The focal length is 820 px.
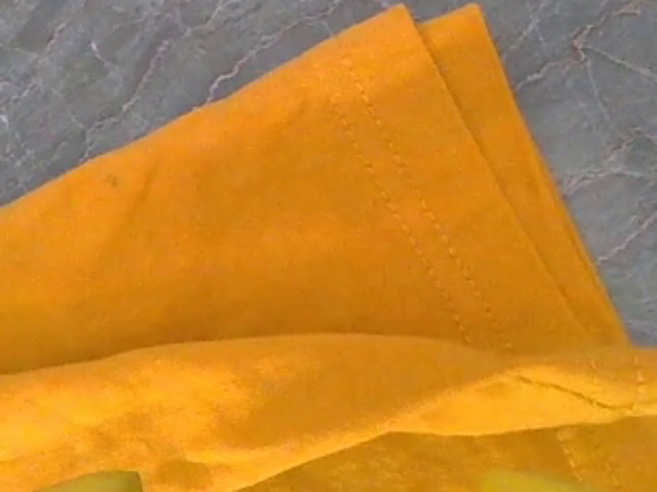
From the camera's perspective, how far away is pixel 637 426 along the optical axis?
0.551 ft

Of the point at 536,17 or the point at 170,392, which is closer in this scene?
the point at 170,392

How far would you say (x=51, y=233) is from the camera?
18.4cm

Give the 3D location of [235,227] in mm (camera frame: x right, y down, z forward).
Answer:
(-21, -4, 180)

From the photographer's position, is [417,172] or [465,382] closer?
[465,382]

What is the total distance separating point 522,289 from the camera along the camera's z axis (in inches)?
6.83

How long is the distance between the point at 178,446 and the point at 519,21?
0.117 meters

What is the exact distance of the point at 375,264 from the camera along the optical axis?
177 mm

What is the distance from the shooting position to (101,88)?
0.623ft

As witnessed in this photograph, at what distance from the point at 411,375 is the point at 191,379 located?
0.141 feet

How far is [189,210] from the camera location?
7.11 inches

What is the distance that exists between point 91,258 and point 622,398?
115 mm

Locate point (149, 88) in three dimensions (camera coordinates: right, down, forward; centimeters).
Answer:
(-4.2, -3.7, 18.9)

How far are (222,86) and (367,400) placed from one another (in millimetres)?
79

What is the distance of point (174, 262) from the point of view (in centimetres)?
18.0

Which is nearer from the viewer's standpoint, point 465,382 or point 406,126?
point 465,382

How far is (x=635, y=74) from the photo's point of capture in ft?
0.585

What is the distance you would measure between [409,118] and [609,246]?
51 mm

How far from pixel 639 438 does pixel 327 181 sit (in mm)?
83

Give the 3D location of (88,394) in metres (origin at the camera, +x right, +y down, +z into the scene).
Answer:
(-0.047, 0.029, 0.161)

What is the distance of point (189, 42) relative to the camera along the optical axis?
189mm
